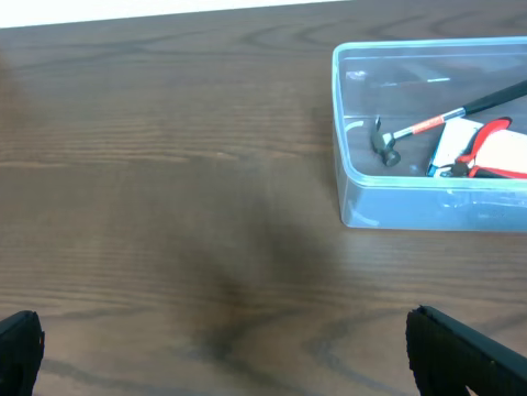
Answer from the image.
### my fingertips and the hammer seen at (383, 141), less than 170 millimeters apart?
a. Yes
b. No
b. No

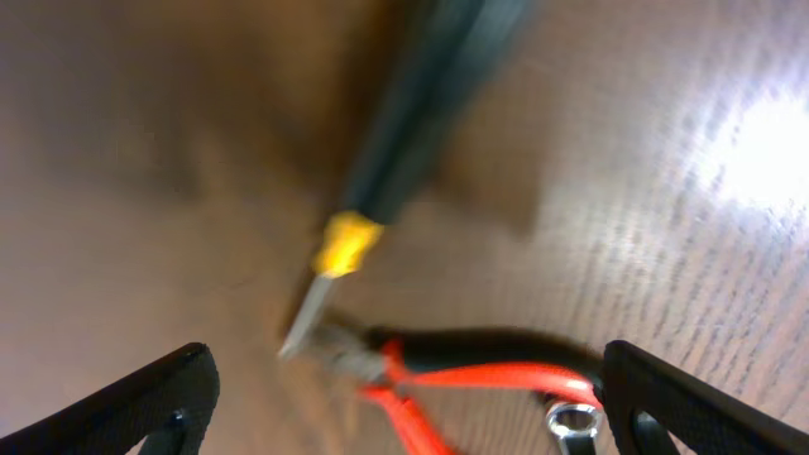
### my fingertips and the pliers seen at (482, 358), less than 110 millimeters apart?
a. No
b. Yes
b. Yes

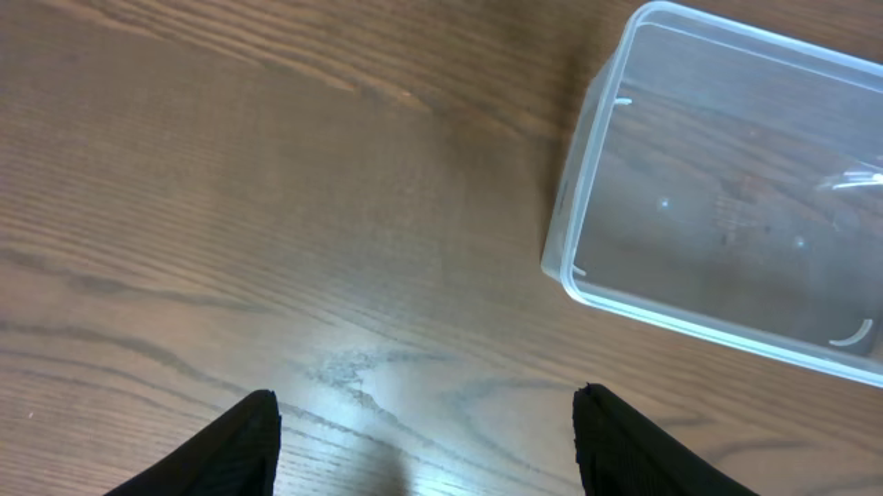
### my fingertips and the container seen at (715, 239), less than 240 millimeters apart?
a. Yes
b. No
b. No

